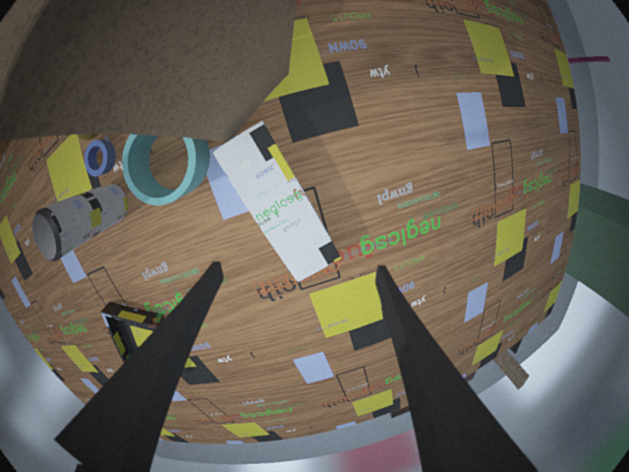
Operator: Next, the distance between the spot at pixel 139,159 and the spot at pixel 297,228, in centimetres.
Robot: 20
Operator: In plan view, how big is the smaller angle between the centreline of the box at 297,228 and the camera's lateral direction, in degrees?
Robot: 61
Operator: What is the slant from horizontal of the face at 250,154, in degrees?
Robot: 0
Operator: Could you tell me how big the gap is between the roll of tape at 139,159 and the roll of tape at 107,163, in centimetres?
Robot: 5
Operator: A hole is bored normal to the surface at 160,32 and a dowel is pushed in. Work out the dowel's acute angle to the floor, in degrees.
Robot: 0
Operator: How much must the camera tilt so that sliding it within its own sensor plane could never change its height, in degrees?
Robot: 22
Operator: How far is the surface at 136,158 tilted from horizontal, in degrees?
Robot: 90
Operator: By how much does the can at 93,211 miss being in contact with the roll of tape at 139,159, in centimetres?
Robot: 4
